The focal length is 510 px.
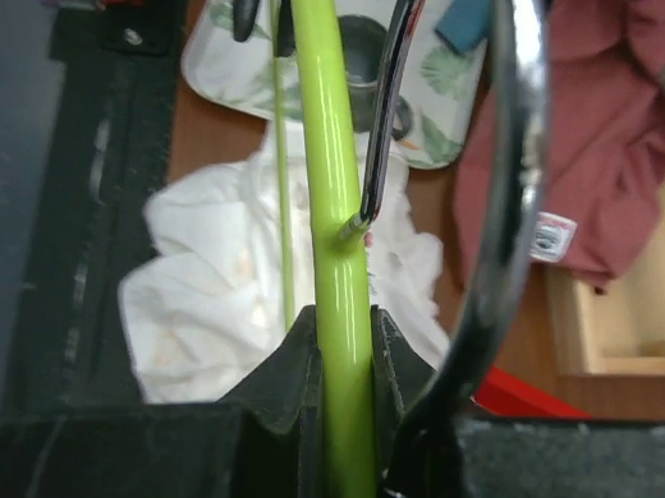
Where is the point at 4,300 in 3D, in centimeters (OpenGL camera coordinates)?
(-28.9, -4.6, -45.3)

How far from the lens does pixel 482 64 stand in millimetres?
579

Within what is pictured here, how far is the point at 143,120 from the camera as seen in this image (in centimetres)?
52.0

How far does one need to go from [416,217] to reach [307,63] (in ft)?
1.371

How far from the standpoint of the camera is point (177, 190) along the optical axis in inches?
19.22

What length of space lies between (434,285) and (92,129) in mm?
374

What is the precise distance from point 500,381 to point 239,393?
0.370m

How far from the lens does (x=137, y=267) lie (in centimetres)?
47.6

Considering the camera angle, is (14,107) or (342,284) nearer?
(342,284)

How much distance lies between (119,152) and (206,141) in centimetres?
8.4

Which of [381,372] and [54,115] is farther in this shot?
[54,115]

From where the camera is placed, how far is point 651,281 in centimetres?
53.3

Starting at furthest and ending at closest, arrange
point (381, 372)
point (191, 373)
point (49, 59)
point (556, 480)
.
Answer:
point (49, 59)
point (191, 373)
point (381, 372)
point (556, 480)

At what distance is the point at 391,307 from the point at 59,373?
0.962 ft

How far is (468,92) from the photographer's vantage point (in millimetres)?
570

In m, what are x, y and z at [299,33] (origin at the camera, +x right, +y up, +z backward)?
(-0.008, 0.053, -0.125)

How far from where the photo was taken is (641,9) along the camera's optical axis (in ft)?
1.288

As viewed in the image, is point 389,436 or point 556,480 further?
point 389,436

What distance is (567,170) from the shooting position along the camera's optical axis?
444mm

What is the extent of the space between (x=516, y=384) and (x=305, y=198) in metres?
0.243

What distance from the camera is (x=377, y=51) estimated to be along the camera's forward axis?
1.595 feet

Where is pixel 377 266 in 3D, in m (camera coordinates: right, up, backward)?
(0.039, -0.015, -0.433)

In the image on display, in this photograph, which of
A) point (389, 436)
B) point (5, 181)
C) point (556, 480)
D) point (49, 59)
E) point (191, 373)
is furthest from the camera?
point (49, 59)
